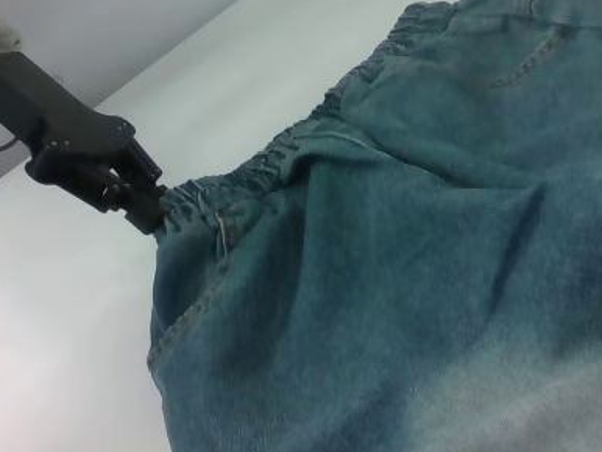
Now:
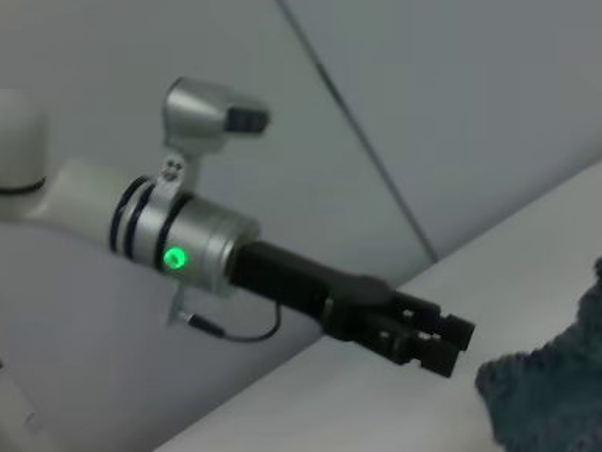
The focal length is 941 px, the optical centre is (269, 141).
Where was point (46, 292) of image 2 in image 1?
out of view
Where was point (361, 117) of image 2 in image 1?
out of view
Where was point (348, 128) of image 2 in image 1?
out of view
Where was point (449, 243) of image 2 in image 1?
out of view
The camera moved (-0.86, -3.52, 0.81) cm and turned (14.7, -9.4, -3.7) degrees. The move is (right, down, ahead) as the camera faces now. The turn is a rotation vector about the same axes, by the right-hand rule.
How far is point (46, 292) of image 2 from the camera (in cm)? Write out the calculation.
In image 1: out of view, so can't triangulate
Depth by eye ≈ 89.4 cm
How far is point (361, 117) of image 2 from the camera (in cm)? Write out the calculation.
In image 1: out of view, so can't triangulate
Depth by eye ≈ 92.9 cm
